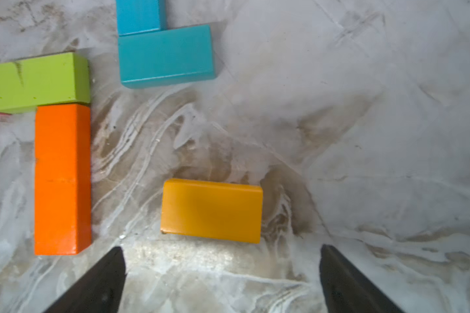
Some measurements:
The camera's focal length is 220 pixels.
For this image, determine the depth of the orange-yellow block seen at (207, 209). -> It's roughly 13.0 centimeters from the lens.
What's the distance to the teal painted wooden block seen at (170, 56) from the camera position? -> I'd say 13.7 centimeters.
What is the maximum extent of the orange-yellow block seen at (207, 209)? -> I make the orange-yellow block seen at (207, 209) about 5.9 centimeters.
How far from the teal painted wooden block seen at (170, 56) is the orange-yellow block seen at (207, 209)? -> Around 9.0 centimeters, point to point.
